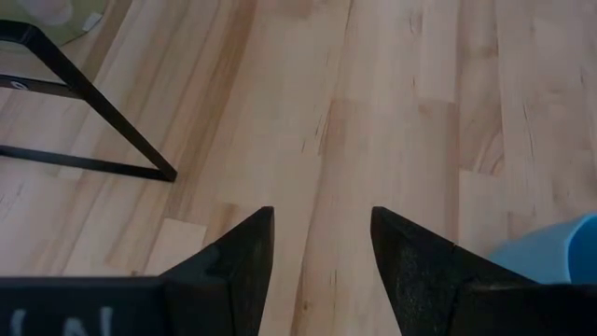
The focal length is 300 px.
* **the blue mug at [552, 256] vertical alignment error from the gripper's centerline, hand camera:** 61 mm down
* **sideways move to the dark metal frame bar at [20, 33]:** 135 mm to the left
* **the dark metal frame bar at [20, 33] forward distance from tips along the gripper's pointing direction:** 50 mm
* **Cam view up-or-down from the tool axis for the dark metal frame bar at [20, 33]:** up
